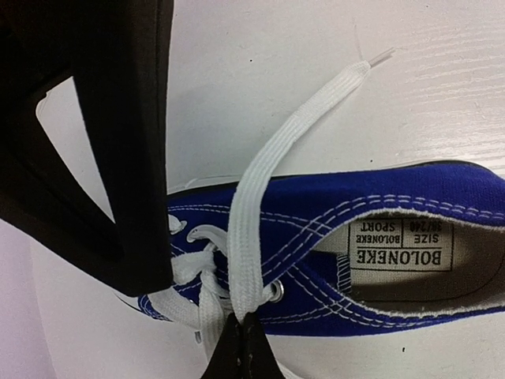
What's the move from fingertips to the sneaker at x=379, y=197, per gripper axis? Use a full sentence.
Relative to the jaws and in their own frame, the sneaker at x=379, y=197 is 3.9cm to the right, 5.2cm up and 0.2cm forward.
